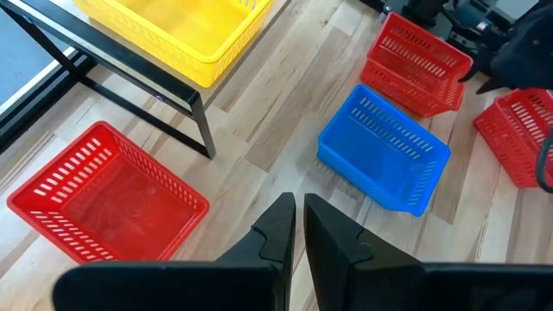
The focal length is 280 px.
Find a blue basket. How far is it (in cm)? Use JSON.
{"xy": [378, 149], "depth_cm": 41.7}
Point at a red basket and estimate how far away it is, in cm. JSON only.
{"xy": [112, 207], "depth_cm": 32.2}
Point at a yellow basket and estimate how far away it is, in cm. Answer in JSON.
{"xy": [194, 33], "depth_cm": 41.0}
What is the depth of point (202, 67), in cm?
29.7
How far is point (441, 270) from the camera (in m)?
0.04
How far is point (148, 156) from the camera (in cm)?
29.4
